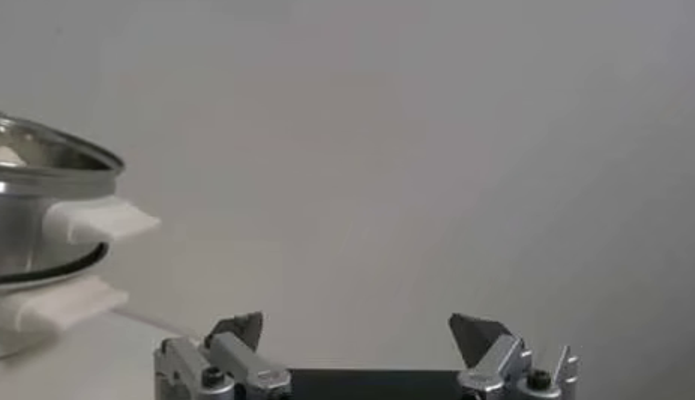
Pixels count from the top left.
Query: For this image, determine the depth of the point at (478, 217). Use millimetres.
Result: 596 mm
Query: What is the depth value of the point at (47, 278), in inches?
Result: 12.0 in
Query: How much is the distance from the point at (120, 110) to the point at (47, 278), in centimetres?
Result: 36.6 cm
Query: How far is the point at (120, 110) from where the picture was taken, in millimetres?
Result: 618 mm
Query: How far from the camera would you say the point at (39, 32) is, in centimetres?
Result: 61.7 cm
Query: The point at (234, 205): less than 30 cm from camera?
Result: nope
